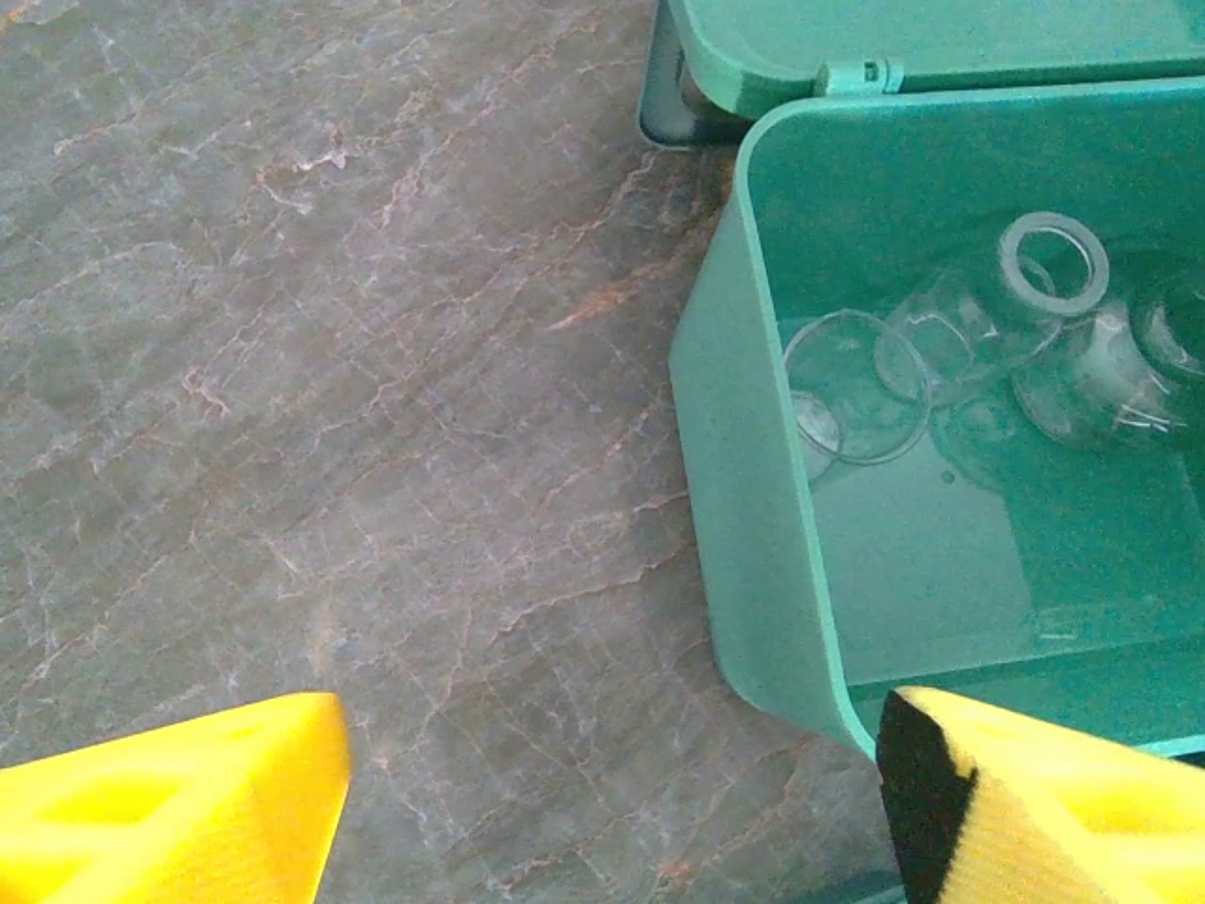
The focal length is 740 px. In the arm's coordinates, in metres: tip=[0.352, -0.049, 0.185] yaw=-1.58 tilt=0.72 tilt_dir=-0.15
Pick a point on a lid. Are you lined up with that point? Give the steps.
Lid: pixel (759, 55)
Going straight down, the gripper lands at: (550, 680)
Gap right in the picture ≈ 0.048 m
Gap up in the picture ≈ 0.153 m
Picture right, in the arm's axes = (cos(yaw), sin(yaw)) = (cos(-1.58), sin(-1.58)) = (-0.009, -1.000)
Picture up, in the arm's axes = (-sin(yaw), cos(yaw)) = (1.000, -0.009)
Move = gap right × picture right + gap up × picture up = 0.048 × (-0.009, -1.000) + 0.153 × (1.000, -0.009) = (0.153, -0.049) m
New position = tip + move = (0.352, -0.049) + (0.153, -0.049) = (0.505, -0.098) m
Length of the move = √(0.153² + (-0.049)²) = 0.161 m
Lined up (within 0.02 m)? 0.161 ≥ 0.02, so no
